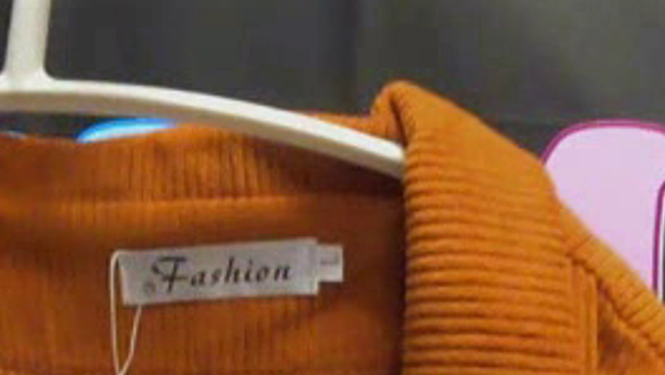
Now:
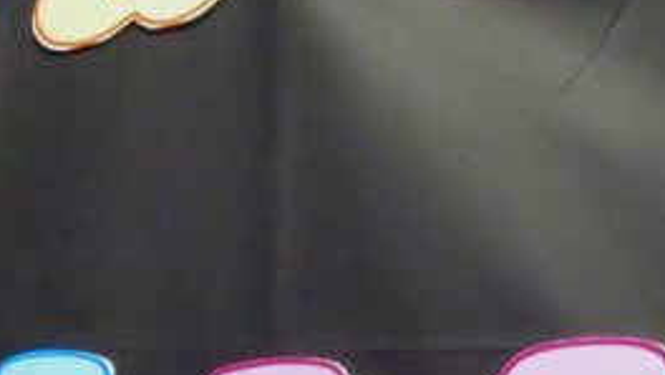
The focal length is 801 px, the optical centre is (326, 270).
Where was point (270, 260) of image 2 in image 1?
[355, 34]
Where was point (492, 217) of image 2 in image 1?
[543, 28]
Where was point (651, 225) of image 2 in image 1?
out of view
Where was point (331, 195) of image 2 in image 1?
out of view
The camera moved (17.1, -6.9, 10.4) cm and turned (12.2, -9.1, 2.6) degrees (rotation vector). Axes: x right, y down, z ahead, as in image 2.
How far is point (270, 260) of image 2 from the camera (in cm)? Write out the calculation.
Match in image 1: (355, 34)
Lens distortion: too large to triangulate
Depth ≈ 60.3 cm
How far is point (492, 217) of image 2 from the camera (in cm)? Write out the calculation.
Match in image 1: (543, 28)
Lens distortion: too large to triangulate
Depth ≈ 55.0 cm
